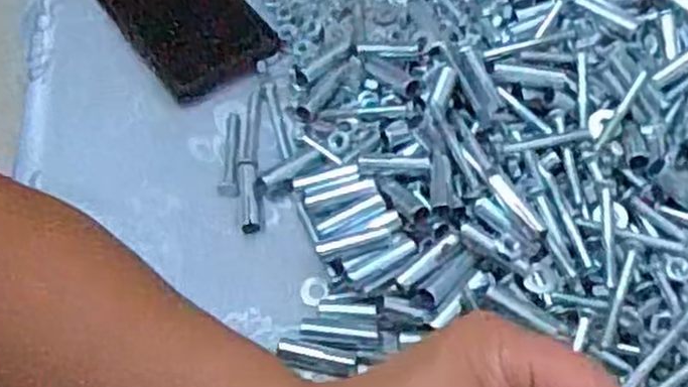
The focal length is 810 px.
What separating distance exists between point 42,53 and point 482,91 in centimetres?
27.4

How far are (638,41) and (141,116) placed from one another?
0.293 m

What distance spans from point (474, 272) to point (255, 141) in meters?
0.148

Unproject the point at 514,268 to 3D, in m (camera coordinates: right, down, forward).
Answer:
(0.084, 0.037, 0.403)

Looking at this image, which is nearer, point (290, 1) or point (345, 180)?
point (345, 180)

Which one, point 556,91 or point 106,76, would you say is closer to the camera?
point 556,91

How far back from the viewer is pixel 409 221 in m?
0.430

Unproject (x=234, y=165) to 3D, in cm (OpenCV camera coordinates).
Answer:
(-6.2, -1.6, 45.5)

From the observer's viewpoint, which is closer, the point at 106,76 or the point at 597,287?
the point at 597,287

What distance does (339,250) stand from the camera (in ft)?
1.382

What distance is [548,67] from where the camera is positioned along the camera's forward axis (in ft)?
1.494

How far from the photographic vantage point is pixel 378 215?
1.420 feet

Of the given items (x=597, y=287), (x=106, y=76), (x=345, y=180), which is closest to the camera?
(x=597, y=287)

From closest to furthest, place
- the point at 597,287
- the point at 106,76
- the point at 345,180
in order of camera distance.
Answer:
the point at 597,287
the point at 345,180
the point at 106,76

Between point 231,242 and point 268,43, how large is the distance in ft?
0.452

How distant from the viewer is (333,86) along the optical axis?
1.589 ft

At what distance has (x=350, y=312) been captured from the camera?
1.349ft

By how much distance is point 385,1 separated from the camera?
52.6cm

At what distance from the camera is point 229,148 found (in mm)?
458

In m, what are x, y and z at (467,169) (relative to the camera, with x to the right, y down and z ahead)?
(0.067, -0.013, 0.441)

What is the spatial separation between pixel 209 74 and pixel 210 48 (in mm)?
22

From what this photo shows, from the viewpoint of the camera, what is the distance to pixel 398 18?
518 millimetres

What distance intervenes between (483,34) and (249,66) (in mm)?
144
